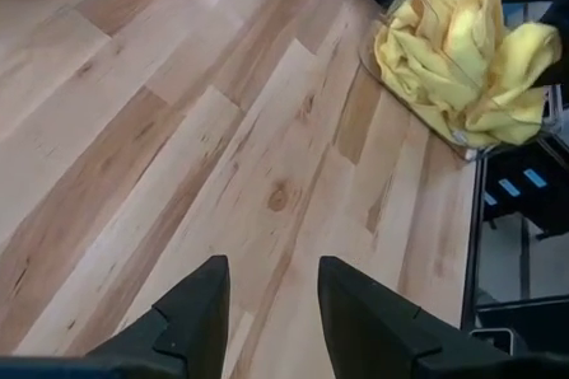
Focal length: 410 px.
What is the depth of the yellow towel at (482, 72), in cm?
49.0
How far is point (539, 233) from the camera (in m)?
2.541
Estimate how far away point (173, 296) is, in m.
0.079
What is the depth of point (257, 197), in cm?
36.6
